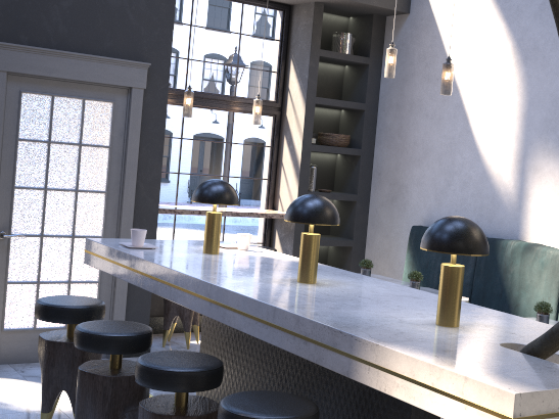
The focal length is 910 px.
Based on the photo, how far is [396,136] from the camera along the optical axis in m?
8.18

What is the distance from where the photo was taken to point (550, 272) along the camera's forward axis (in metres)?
6.30

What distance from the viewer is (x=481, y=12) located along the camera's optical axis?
7.26 metres

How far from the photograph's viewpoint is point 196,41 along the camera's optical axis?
7883 millimetres

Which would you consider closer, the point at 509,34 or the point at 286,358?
the point at 286,358

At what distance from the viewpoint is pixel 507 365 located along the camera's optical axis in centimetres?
279

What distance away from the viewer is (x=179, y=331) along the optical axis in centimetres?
804

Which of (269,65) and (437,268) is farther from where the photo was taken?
(269,65)

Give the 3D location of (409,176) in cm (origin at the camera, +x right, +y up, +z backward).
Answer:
(115, 30, -799)

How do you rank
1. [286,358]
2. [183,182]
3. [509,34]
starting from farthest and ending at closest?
[183,182]
[509,34]
[286,358]

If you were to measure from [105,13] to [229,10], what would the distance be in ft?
5.24

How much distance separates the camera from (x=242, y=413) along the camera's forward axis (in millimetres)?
3201

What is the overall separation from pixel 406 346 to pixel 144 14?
4535 mm

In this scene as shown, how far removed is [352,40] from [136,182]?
262 centimetres

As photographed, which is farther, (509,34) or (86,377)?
(509,34)

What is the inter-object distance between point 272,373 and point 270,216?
366 centimetres

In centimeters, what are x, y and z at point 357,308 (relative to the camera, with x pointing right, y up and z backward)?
(31, -40, -366)

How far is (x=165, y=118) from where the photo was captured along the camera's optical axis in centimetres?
699

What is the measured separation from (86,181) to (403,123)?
115 inches

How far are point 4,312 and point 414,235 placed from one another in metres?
3.28

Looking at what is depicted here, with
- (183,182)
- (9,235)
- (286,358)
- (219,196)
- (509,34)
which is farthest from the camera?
(183,182)

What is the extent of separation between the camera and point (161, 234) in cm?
790

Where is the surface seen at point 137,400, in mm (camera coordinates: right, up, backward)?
(-670, -906, -4421)
